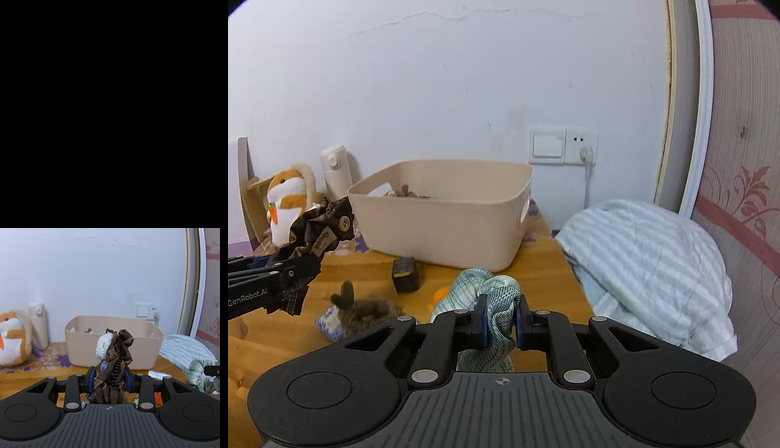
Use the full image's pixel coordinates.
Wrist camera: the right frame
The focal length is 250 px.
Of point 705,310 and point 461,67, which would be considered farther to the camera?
point 461,67

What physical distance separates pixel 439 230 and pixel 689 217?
2.013 feet

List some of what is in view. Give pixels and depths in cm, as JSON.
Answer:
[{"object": "beige container", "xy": [449, 211], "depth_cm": 31.7}, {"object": "green scrunchie", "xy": [491, 293], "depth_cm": 11.9}]

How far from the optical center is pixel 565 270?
1.262 ft

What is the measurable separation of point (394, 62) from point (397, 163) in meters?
0.234

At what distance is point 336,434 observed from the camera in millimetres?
32

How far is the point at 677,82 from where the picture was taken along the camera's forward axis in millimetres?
465

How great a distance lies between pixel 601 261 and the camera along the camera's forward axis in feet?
1.315

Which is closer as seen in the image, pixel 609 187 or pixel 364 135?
pixel 364 135

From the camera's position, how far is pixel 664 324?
0.306m

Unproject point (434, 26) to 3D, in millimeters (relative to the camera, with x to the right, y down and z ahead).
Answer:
(-141, -456, 387)

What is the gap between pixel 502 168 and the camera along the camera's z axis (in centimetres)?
47.4

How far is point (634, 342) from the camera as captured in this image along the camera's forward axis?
0.074 metres

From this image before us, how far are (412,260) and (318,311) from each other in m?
0.168

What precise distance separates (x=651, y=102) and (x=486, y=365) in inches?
27.82

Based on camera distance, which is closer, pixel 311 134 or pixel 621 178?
pixel 311 134

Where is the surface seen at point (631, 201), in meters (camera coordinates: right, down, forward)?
(0.269, -0.083, 0.481)

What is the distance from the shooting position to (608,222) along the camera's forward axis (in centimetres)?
48.6
